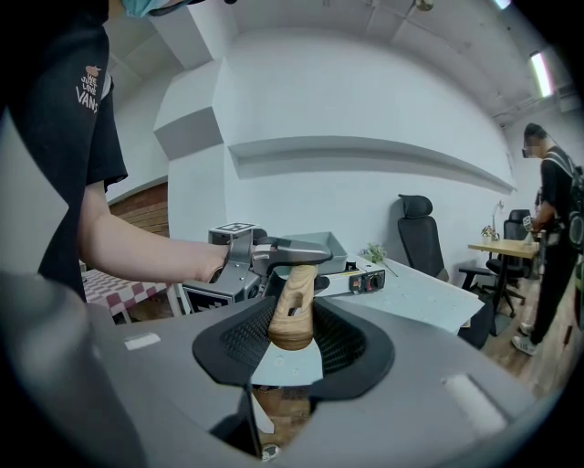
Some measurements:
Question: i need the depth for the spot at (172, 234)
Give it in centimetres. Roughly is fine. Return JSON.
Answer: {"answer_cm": 65}

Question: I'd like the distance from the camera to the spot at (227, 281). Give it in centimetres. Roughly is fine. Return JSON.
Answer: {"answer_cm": 14}

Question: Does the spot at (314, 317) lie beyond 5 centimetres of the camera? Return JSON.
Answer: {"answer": true}

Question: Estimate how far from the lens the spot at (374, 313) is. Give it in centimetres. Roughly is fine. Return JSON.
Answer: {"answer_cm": 7}

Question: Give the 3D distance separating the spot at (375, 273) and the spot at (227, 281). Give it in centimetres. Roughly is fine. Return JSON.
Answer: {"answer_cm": 45}

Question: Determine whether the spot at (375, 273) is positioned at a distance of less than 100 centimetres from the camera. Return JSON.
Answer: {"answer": true}

